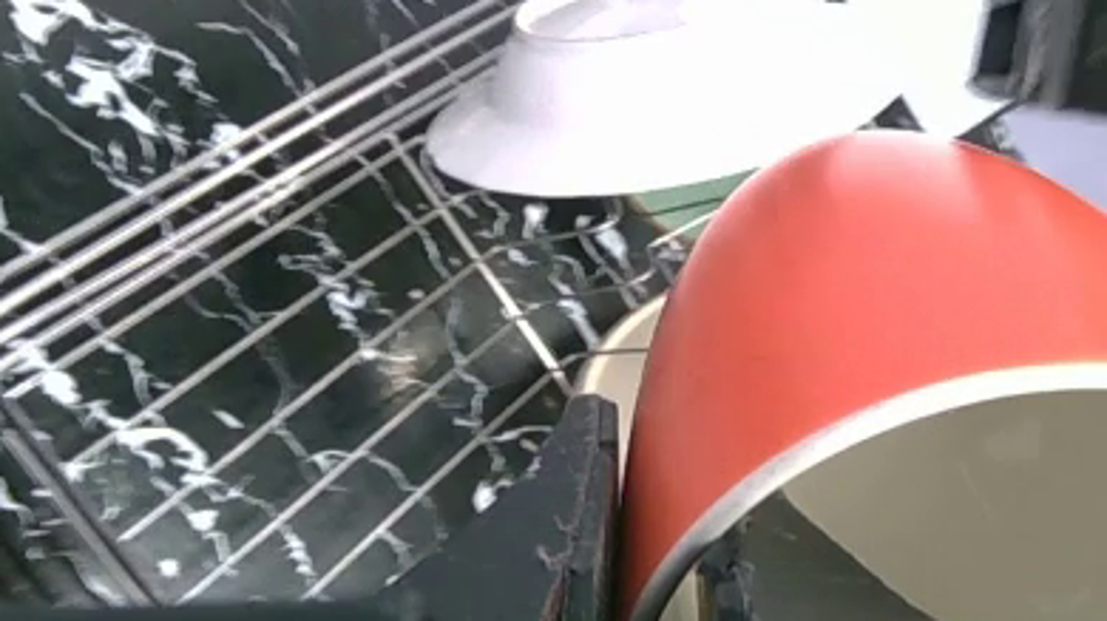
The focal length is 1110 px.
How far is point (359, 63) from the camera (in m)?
0.51
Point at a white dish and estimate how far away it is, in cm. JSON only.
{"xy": [685, 69], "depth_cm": 39.9}
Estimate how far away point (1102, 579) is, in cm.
14.3
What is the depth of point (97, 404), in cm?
40.1
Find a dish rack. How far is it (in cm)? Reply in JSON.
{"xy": [282, 367], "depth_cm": 45.1}
